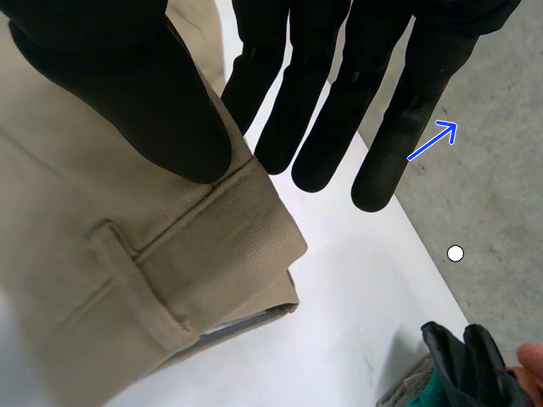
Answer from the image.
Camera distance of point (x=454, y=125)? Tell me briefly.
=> Around 640 mm.
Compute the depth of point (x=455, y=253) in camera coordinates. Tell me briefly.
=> 669 mm, roughly.
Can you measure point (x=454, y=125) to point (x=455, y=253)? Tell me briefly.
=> ~252 mm
